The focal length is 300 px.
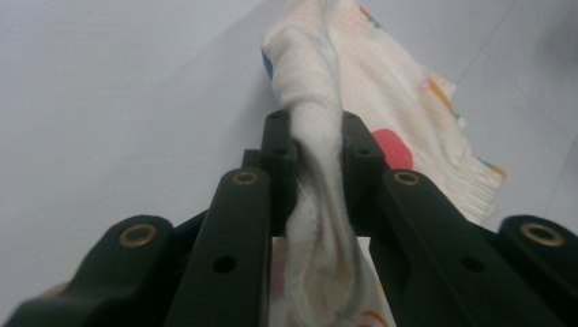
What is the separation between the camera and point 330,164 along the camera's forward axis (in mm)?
94

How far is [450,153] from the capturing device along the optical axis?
0.455 ft

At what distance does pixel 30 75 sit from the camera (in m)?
0.115

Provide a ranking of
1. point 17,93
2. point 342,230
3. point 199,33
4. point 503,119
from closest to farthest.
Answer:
point 342,230 < point 17,93 < point 199,33 < point 503,119

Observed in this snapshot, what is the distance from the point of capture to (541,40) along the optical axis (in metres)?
0.221

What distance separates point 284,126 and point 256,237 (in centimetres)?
5.1

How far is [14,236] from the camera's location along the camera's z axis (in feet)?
0.335

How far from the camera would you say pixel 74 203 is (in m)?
0.109

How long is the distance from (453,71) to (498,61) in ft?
0.145

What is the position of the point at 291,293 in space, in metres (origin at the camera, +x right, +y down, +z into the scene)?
(0.001, 0.040, 0.090)

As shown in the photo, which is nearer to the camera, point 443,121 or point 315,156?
point 315,156

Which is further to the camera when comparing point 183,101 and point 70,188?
point 183,101

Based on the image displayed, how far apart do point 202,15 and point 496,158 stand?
0.184 meters

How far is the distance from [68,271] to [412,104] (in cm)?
16.1

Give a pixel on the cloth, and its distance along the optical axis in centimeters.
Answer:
(310, 96), 10.5 centimeters

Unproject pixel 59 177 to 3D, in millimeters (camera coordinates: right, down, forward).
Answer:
(-86, 5, 110)

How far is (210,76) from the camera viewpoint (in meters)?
0.137

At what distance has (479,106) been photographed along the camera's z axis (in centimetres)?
18.3
